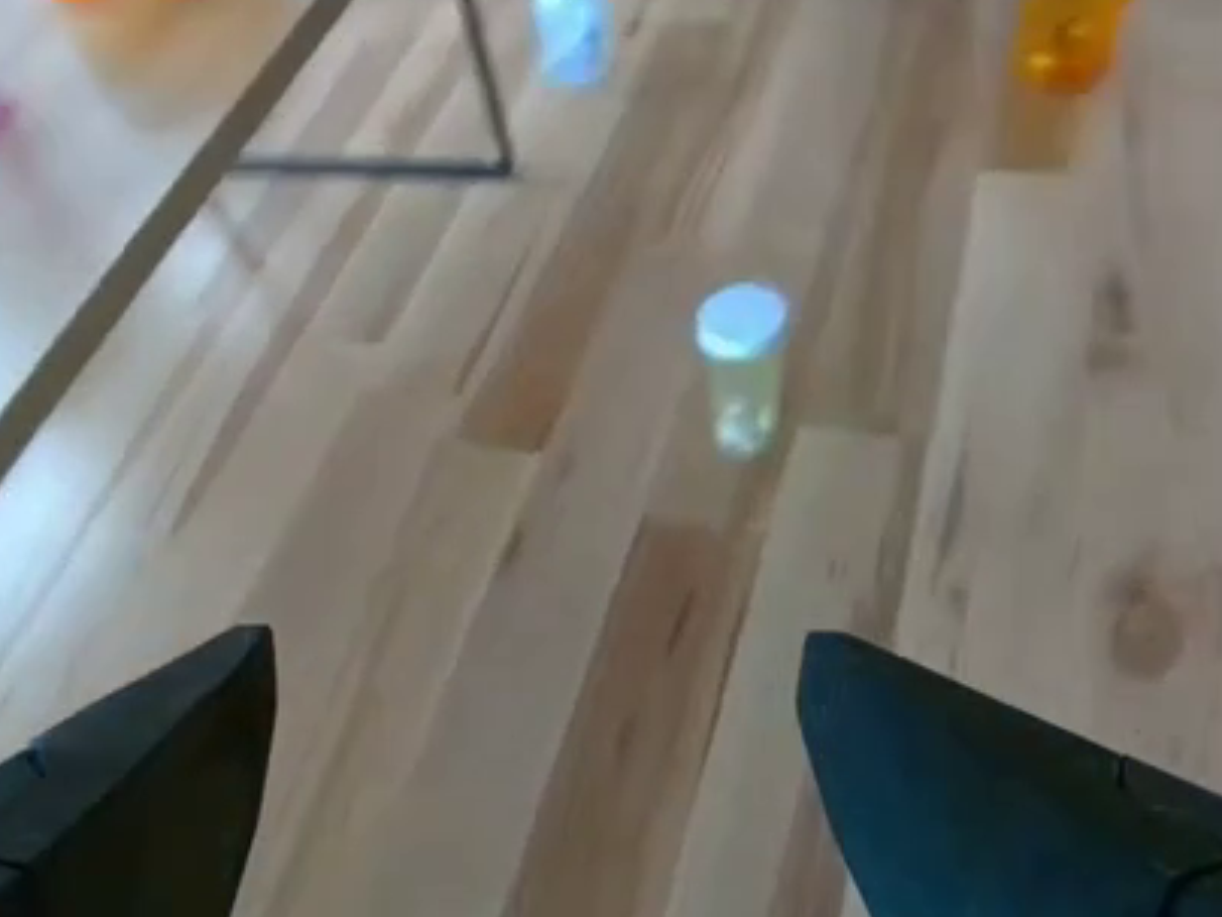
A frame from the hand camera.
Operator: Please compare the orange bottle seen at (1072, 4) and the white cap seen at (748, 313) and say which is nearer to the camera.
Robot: The white cap.
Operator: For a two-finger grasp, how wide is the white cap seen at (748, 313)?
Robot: About 1 inch.
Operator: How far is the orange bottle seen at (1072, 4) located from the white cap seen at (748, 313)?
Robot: About 9 inches.
